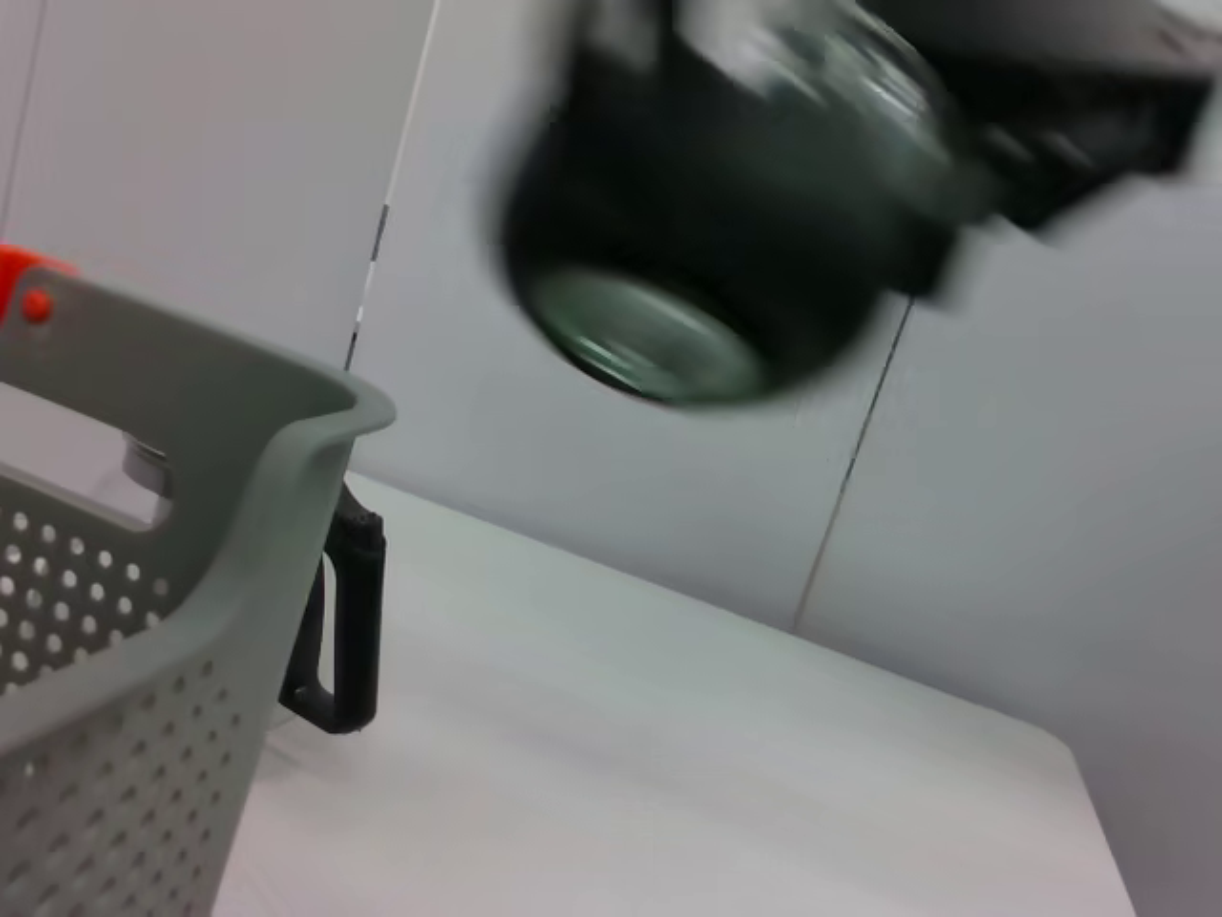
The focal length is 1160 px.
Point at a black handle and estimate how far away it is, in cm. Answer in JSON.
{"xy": [340, 711], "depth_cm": 47.1}
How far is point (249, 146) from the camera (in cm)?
69.8
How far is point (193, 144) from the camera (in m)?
0.66
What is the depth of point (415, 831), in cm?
45.8
